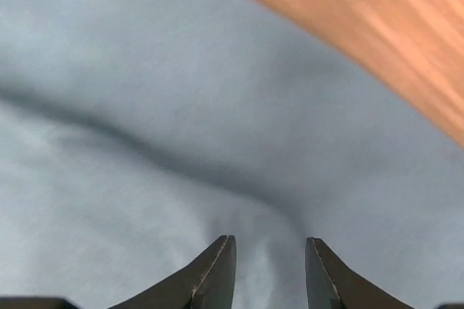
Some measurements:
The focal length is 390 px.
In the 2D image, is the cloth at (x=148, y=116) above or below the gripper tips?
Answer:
In the 2D image, the cloth at (x=148, y=116) is above the gripper tips.
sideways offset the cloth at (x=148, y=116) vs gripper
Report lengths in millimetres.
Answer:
It's 55 millimetres to the left.
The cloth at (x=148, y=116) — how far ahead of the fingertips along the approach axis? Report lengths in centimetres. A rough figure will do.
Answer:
Something like 6 centimetres.
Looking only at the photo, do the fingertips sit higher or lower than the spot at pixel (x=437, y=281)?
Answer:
In the photo, the fingertips appear higher than the spot at pixel (x=437, y=281).
